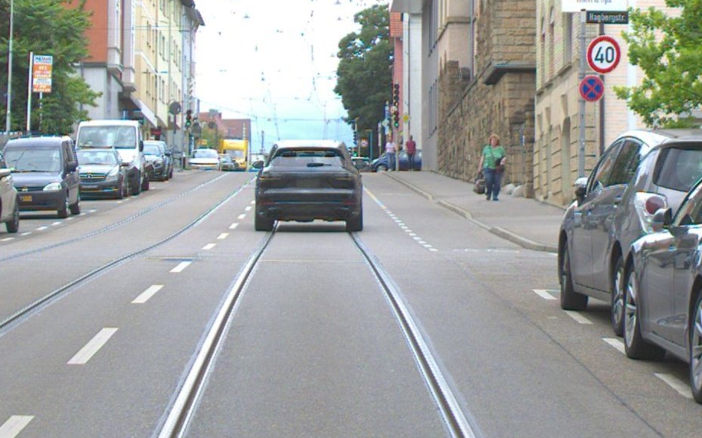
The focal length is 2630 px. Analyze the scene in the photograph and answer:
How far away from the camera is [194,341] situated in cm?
1858

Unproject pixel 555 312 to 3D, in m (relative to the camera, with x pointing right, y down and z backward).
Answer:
(1.75, 0.79, -22.57)

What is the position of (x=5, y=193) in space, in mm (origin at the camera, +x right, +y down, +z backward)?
(-5835, -427, -44317)

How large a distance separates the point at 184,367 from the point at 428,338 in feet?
9.25

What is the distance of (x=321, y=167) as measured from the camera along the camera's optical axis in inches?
1867

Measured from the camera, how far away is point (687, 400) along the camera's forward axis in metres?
15.4

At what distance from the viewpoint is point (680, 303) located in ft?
56.0

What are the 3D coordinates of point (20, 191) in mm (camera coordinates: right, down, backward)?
(-5618, -462, -44569)

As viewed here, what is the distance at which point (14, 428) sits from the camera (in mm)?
13345

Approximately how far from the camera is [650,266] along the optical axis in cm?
1822

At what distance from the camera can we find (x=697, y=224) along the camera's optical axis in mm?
17187

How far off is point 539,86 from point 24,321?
190 ft

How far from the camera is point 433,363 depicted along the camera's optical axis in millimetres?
17095

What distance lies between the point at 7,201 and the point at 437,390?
29494mm

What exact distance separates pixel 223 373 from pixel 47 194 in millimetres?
38580

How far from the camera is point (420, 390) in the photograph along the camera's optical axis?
15401 millimetres
